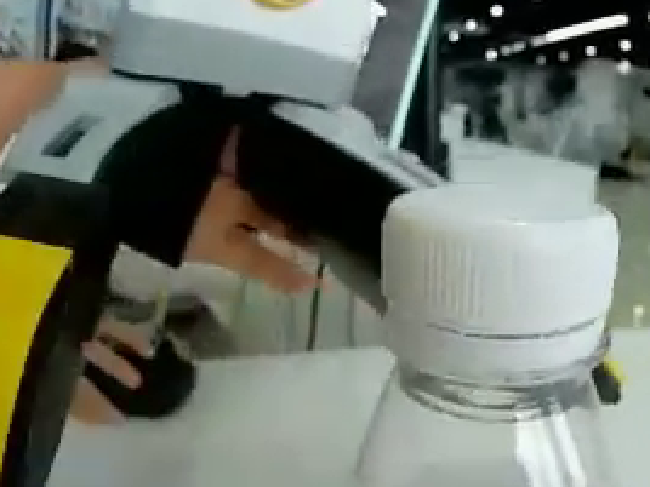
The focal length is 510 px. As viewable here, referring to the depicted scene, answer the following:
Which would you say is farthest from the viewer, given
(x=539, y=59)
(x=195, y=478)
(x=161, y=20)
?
(x=539, y=59)

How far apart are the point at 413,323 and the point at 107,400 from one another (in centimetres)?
33.2

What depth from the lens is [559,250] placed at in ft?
0.175

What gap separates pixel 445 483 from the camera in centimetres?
6.5

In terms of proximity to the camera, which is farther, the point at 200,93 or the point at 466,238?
the point at 200,93

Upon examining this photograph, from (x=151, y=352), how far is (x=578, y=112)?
5.482 meters

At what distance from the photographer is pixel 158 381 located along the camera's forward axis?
33.5cm

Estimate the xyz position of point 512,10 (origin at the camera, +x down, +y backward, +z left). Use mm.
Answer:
(-2618, -4950, -1823)

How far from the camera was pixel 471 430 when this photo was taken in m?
0.063

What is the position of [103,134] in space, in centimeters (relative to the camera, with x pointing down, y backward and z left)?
(-2.8, -11.7, 5.5)

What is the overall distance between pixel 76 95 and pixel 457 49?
569.2 centimetres

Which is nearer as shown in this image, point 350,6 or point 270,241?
point 350,6

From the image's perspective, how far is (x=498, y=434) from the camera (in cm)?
6.2

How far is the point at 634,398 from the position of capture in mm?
302

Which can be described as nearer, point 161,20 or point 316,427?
point 161,20

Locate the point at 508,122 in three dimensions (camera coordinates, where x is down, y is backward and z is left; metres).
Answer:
(-1.325, -5.071, -1.831)

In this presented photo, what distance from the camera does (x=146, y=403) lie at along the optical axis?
0.331m

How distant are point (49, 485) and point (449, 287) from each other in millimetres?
324

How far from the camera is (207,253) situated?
20.5 cm

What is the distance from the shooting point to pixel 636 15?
442.2cm

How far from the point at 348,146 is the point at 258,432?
223 millimetres

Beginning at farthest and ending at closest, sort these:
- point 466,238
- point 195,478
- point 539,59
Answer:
1. point 539,59
2. point 195,478
3. point 466,238
